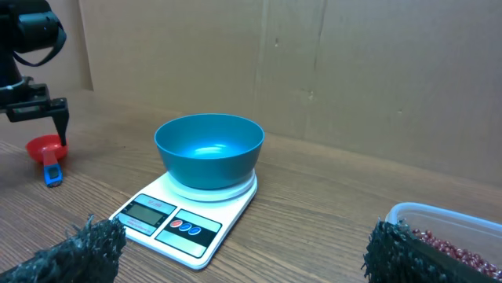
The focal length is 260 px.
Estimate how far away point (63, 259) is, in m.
0.064
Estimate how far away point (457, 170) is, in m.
0.517
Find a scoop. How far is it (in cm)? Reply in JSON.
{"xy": [45, 150], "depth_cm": 46.6}
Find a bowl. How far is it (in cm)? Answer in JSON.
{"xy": [208, 142], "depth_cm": 47.0}
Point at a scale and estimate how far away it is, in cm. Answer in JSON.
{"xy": [178, 218], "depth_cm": 33.7}
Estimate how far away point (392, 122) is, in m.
0.543
